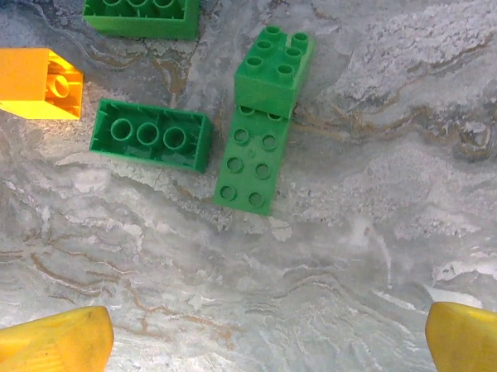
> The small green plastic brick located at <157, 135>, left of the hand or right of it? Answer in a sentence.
To line up with the small green plastic brick located at <157, 135>, the gripper must shift left.
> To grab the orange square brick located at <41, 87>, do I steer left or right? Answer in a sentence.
For alignment with the orange square brick located at <41, 87>, the direction of travel is left.
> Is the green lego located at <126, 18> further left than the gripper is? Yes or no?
Yes
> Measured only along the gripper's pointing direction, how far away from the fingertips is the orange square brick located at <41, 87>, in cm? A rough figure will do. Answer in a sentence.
Depth-wise, along the approach, the orange square brick located at <41, 87> lies in front of the fingers by 12 centimeters.
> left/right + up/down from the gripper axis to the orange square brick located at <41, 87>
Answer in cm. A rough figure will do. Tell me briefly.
The gripper should go 13 centimeters left and 5 centimeters up.
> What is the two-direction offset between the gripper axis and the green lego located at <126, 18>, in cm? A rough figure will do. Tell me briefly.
It's 8 centimeters left and 9 centimeters up.
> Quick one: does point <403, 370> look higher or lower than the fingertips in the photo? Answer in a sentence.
In the photo, point <403, 370> appears lower than the fingertips.
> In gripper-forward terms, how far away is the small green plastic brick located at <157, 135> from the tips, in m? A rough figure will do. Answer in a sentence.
Projected onto the approach axis, the distance from the fingertips to the small green plastic brick located at <157, 135> comes to 0.11 meters.
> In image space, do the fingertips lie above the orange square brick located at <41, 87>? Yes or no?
No.
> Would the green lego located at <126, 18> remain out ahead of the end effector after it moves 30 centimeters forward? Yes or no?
No
